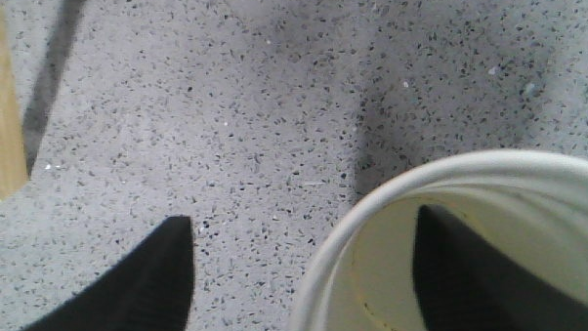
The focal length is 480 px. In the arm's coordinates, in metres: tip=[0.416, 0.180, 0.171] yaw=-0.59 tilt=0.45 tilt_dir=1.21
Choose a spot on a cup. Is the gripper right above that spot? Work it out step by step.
Cup: at (548, 209)
Going straight down, the gripper lands at: (303, 243)
Error right in the image: about 0.068 m
Error up in the image: about 0.007 m
Image right, in the arm's axes = (cos(yaw), sin(yaw)) = (cos(-0.59), sin(-0.59)) = (0.831, -0.556)
Image up, in the arm's axes = (-sin(yaw), cos(yaw)) = (0.556, 0.831)
Move = error right * image right + error up * image up = 0.068 * (0.831, -0.556) + 0.007 * (0.556, 0.831) = (0.060, -0.032) m
Target = tip + move = (0.416, 0.180) + (0.060, -0.032) = (0.476, 0.148) m
Length of the move = sqrt(0.060^2 + (-0.032)^2) = 0.068 m
Lined up (within 0.02 m)? 0.068 >= 0.02, so no
